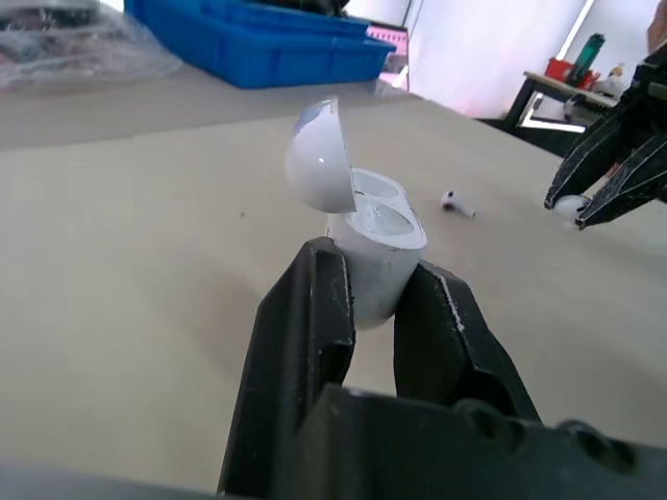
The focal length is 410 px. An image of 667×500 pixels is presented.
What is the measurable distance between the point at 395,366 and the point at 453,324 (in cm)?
2.2

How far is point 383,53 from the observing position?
2.174 feet

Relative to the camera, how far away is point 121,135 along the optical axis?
30.1cm

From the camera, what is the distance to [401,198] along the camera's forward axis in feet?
0.334

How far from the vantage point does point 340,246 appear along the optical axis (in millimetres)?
81

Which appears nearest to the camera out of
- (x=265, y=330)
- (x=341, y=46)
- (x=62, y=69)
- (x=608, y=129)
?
(x=265, y=330)

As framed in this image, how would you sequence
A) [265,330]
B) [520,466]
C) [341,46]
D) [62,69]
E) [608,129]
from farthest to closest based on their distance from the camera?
[341,46] > [62,69] > [608,129] > [265,330] > [520,466]

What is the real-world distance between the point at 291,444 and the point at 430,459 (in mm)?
19

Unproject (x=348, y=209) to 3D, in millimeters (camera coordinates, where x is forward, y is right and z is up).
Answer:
(78, 3, 8)

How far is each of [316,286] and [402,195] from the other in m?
0.045

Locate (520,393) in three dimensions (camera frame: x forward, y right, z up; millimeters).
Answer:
(62, 28, -22)

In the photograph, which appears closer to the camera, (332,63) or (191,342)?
(191,342)

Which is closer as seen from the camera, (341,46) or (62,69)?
(62,69)

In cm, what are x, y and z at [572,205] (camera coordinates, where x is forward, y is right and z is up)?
(18.7, 11.0, 2.0)

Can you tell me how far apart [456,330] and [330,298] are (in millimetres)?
22

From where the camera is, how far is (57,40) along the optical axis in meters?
0.341

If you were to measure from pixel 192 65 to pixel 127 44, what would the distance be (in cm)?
11.3

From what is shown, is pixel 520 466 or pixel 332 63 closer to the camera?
pixel 520 466

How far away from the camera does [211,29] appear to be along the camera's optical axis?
0.438 metres

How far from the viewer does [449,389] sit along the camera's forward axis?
65 mm

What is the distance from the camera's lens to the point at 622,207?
181 mm

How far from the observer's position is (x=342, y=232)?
8.0 cm

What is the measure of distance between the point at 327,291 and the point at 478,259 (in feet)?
0.766
